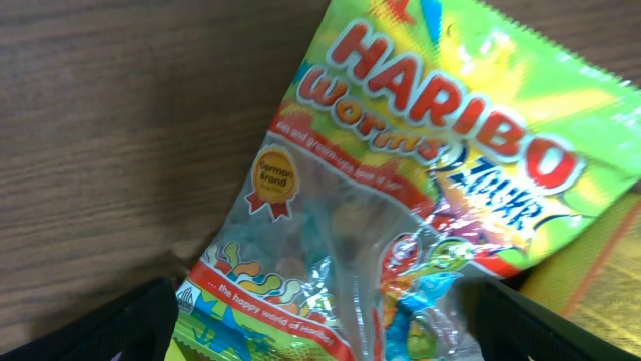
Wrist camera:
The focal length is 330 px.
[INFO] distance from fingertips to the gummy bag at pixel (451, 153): 7 centimetres
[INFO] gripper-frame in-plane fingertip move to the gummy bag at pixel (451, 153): right by 5 centimetres; up by 3 centimetres
